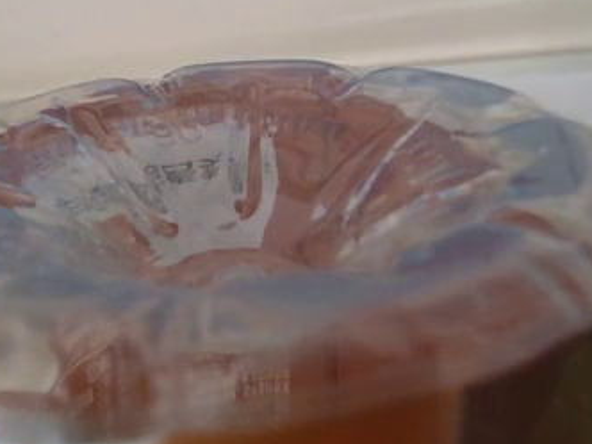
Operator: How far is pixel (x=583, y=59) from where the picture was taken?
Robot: 512 millimeters
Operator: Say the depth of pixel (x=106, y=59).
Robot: 659 millimeters
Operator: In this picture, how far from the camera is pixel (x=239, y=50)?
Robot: 611 millimeters
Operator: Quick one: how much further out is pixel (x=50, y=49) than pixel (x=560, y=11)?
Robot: 155 millimeters
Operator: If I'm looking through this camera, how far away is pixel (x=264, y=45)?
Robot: 600 millimeters
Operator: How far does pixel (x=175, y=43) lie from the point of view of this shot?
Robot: 622 millimeters
